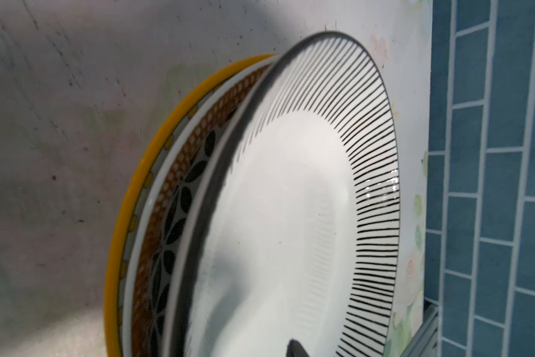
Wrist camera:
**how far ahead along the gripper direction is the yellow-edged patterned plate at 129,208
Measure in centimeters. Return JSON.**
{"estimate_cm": 1.0}

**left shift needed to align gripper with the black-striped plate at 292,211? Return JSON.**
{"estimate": false}

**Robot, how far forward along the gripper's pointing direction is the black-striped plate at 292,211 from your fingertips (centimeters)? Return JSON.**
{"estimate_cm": 6.4}

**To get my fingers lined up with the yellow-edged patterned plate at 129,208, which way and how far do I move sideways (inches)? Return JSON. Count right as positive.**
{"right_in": -1.3}

